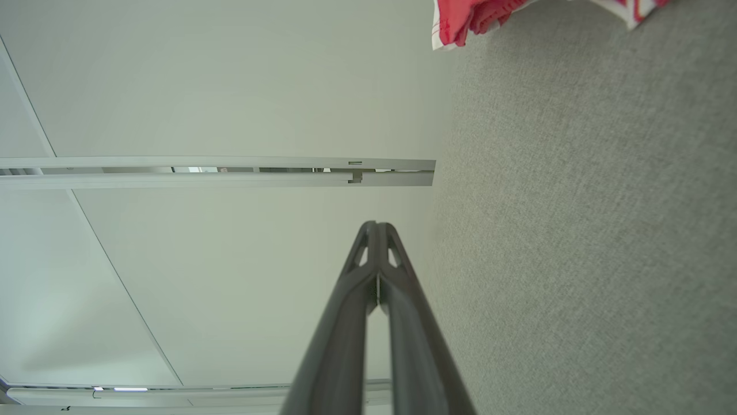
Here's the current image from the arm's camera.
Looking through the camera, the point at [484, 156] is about 255 millimetres away.
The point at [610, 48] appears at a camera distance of 133 millimetres.
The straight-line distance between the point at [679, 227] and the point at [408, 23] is 591 millimetres.
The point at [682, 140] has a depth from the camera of 105 millimetres.
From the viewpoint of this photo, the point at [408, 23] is 563 millimetres away.
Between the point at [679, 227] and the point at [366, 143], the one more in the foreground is the point at [679, 227].
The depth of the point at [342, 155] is 683 millimetres.
